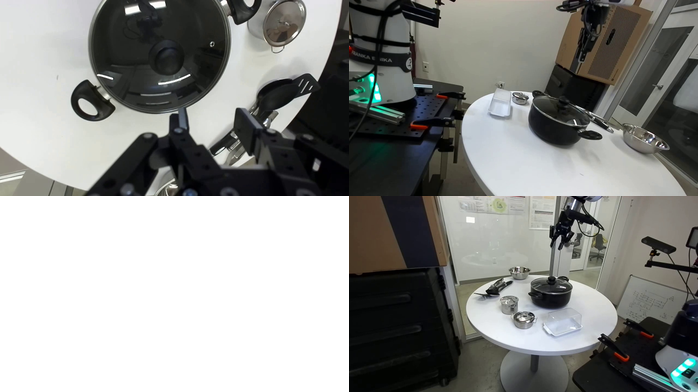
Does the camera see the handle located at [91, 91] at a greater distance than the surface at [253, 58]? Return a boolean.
False
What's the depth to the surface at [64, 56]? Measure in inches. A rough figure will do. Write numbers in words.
Sixteen inches.
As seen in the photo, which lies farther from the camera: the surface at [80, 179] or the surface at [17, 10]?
The surface at [80, 179].
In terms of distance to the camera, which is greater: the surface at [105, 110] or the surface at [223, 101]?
The surface at [223, 101].
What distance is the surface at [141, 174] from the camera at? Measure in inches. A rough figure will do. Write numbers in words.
Four inches.
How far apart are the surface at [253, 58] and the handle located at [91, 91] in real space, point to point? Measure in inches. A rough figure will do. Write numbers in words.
Fifteen inches.
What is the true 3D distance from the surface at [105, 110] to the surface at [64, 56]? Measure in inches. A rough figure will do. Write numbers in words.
Six inches.
